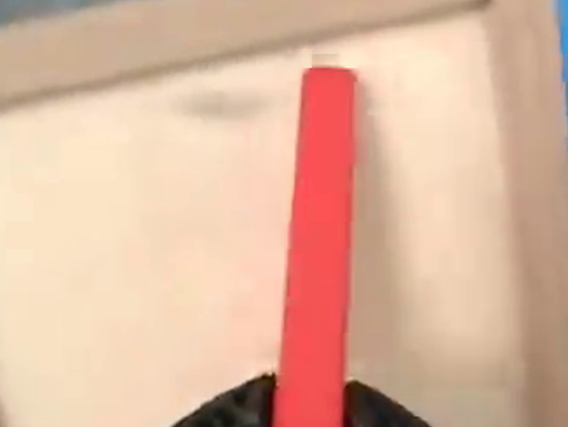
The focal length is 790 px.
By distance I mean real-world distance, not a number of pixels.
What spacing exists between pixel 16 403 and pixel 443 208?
0.09m

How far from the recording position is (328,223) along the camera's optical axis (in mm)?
121

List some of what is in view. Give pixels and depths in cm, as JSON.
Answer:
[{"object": "square wooden tray", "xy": [131, 44], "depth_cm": 12.8}]

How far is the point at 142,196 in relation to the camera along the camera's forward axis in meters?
0.14

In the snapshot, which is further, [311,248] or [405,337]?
[405,337]

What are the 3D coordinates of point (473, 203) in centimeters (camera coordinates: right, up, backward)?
(3.6, 0.2, -14.8)

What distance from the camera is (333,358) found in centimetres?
11.4

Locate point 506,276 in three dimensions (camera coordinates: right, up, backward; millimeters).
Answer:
(44, -12, -153)

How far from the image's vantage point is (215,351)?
15.1 cm

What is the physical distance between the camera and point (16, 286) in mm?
141

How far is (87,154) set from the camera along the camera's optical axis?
0.444 feet

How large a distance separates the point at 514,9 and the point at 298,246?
56 mm

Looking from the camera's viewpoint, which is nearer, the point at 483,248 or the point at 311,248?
the point at 311,248

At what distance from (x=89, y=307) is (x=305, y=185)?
49 millimetres

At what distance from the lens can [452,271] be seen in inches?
5.98

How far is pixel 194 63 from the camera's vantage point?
5.21 inches

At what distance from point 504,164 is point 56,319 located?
87 millimetres
